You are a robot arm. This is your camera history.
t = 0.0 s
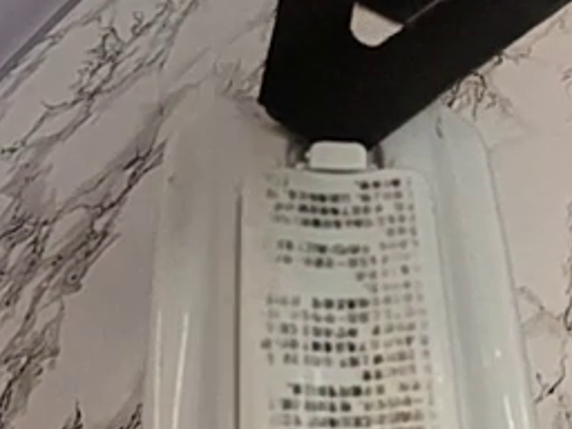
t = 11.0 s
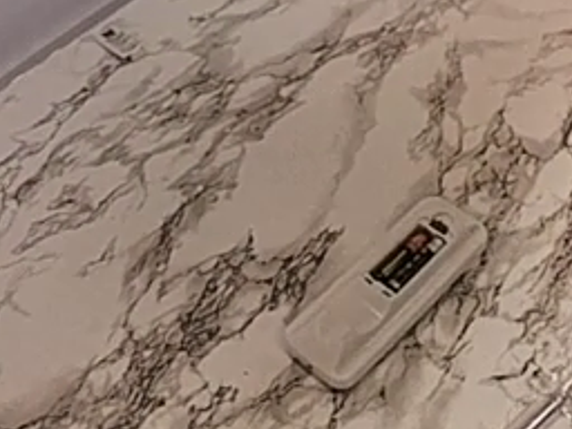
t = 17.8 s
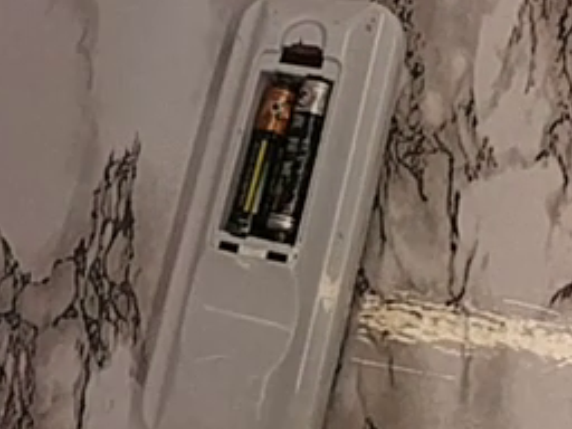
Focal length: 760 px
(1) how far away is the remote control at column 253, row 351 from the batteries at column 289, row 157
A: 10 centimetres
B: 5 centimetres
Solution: B: 5 centimetres
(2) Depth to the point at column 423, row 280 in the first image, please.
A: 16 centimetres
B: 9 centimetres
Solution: B: 9 centimetres
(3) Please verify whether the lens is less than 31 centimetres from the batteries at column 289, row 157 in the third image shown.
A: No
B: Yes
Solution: B: Yes
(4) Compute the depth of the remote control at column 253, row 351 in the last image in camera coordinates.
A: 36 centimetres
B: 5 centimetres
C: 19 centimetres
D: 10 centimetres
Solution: C: 19 centimetres
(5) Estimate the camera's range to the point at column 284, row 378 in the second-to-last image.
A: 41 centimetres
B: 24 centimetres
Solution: A: 41 centimetres
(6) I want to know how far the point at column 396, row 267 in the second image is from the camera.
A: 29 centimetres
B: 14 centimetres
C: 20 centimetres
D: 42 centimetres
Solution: D: 42 centimetres
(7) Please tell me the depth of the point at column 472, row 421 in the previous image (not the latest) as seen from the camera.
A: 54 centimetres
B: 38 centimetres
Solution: B: 38 centimetres
